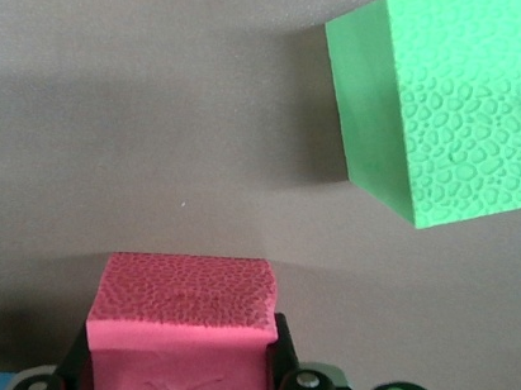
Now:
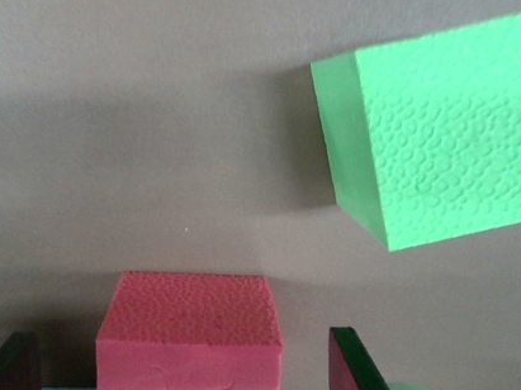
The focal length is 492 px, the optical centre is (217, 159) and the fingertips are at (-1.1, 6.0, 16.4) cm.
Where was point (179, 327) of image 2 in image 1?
[175, 308]
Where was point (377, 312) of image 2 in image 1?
[388, 297]
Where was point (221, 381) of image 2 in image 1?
[216, 370]
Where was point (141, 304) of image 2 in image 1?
[134, 284]
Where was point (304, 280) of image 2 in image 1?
[311, 262]
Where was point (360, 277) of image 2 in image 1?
[372, 261]
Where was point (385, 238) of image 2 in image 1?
[412, 214]
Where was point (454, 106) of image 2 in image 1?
[496, 64]
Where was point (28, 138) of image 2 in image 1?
[9, 103]
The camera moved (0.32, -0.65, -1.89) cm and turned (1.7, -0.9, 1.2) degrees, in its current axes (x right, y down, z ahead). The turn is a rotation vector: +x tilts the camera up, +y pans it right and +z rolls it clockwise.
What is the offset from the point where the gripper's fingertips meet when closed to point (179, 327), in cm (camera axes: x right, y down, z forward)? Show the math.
Same point in image 1: (175, 308)
Lens distortion: small
Without the rotation = (175, 308) rotated by (-1.7, 0.9, -1.2) degrees = (186, 325)
Disparity in x = 186 - 179 = 7 px, too small to triangulate
Depth ~ 15.7 cm
Right of the camera = (x - centre x) * depth / focal length = (179 - 217) * 15.7 / 492 = -1.2 cm
Down from the camera = (y - centre y) * depth / focal length = (327 - 159) * 15.7 / 492 = 5.4 cm
Offset = (right, down, depth) - fingertips = (-1.2, 5.4, 15.7) - (-1.1, 6.0, 16.4) = (-0.1, -0.6, -0.7) cm
Is that point where the fingertips would close? yes
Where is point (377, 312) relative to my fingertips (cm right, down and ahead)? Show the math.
Same point in image 1: (388, 297)
Lens distortion: small
Without the rotation = (388, 297) rotated by (-1.7, 0.9, -1.2) degrees = (401, 310)
Disparity in x = 401 - 377 = 24 px
Pixels from centre = 401 - 217 = 184 px
Depth = (focal length * move right - pixels from centre * move ahead) / disparity = (492 * 0.32 - 184 * (-1.89)) / 24 = (157.44 - (-347.76)) / 24 = 505.2 / 24 = 21.1 cm
Right of the camera = (x - centre x) * depth / focal length = (377 - 217) * 21.1 / 492 = 6.9 cm
Down from the camera = (y - centre y) * depth / focal length = (312 - 159) * 21.1 / 492 = 6.6 cm
Offset = (right, down, depth) - fingertips = (6.9, 6.6, 21.1) - (-1.1, 6.0, 16.4) = (8.0, 0.6, 4.7) cm
Is that point where the fingertips would close? no
